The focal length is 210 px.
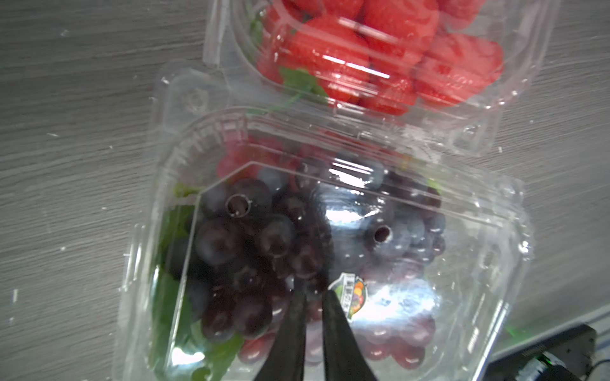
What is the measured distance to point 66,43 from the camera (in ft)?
0.399

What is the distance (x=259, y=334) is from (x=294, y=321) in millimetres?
36

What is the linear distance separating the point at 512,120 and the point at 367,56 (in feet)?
0.635

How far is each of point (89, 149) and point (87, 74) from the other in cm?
4.2

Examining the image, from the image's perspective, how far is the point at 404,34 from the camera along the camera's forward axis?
0.101m

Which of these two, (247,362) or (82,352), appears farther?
(82,352)

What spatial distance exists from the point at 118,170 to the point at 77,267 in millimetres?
69

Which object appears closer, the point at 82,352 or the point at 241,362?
the point at 241,362

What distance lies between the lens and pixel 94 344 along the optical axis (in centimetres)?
15.4

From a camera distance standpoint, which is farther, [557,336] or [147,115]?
[557,336]

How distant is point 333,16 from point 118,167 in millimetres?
154

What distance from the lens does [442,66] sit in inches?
4.27

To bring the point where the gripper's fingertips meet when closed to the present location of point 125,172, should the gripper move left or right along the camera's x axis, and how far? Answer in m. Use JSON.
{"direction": "left", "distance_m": 0.121}

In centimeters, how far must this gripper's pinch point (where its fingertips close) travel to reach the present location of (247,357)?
4.6

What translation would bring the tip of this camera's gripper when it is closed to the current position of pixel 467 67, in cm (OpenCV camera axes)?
(8.0, -10.6, 1.4)

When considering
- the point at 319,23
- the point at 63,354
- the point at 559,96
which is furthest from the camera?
the point at 559,96

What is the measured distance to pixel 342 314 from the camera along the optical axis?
80mm

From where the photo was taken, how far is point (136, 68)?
131 millimetres

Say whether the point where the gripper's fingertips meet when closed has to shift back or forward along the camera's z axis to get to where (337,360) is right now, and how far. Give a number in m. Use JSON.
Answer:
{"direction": "back", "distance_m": 0.034}

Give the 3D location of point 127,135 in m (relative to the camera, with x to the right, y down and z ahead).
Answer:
(-0.117, -0.029, 0.135)

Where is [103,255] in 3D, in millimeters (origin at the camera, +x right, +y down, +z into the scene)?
(-141, 46, 144)

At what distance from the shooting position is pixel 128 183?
0.140 metres

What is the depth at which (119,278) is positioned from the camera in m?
0.149

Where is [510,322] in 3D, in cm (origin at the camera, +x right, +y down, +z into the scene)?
(23.6, 15.5, 25.2)

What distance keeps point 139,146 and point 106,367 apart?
0.519 feet

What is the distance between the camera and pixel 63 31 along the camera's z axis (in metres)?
0.120

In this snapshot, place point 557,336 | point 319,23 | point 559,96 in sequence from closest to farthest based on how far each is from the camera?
point 319,23 → point 559,96 → point 557,336
